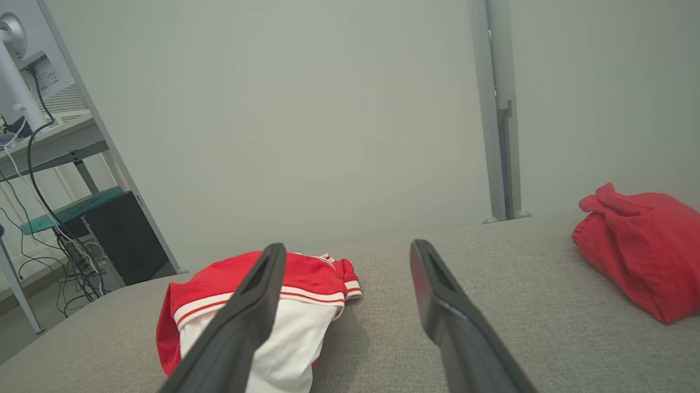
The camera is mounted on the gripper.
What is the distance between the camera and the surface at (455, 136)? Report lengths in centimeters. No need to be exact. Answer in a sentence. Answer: Looking through the camera, the surface at (455, 136) is about 71 centimeters away.
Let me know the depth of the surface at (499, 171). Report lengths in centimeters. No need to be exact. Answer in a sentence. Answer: Along the camera's viewing axis, the surface at (499, 171) is 72 centimeters out.
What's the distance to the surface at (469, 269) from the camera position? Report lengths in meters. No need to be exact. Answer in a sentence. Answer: The depth of the surface at (469, 269) is 0.36 meters.
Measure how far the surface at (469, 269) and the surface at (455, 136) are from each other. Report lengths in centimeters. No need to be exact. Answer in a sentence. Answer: The direct distance between the surface at (469, 269) and the surface at (455, 136) works out to 42 centimeters.
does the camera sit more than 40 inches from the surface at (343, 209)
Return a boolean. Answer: False
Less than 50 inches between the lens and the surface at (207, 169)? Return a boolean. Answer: True
